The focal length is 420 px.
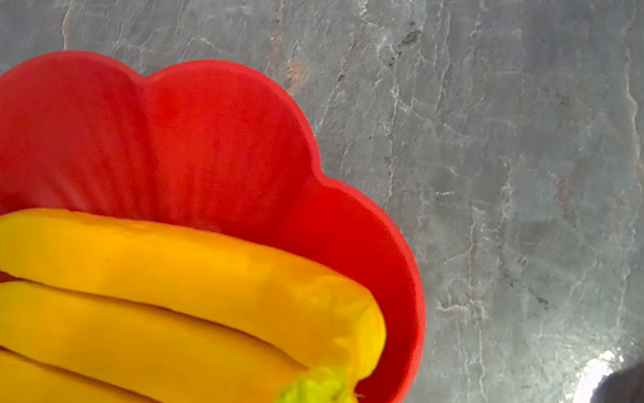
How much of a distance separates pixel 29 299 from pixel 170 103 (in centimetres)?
9.9

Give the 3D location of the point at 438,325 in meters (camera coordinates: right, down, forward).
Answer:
(0.055, 0.055, 0.205)

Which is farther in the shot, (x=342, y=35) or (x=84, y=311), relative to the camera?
(x=342, y=35)

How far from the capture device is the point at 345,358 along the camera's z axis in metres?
0.132

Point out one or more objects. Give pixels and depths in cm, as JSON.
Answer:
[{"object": "red fruit bowl", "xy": [143, 127], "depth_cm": 19.1}]

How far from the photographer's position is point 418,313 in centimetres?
15.6

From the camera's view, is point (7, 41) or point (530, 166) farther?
point (7, 41)

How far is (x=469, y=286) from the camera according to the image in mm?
209

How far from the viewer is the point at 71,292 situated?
17.5 cm

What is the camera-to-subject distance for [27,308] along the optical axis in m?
0.171

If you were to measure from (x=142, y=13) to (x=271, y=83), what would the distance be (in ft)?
0.400

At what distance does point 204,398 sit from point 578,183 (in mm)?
197

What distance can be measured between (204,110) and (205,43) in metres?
0.072

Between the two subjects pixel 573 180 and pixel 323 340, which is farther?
pixel 573 180

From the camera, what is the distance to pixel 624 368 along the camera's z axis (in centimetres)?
20.0

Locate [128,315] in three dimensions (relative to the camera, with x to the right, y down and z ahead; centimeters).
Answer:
(-8.0, 4.4, 16.9)

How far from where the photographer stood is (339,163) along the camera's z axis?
0.731ft

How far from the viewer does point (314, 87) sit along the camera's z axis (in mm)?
232
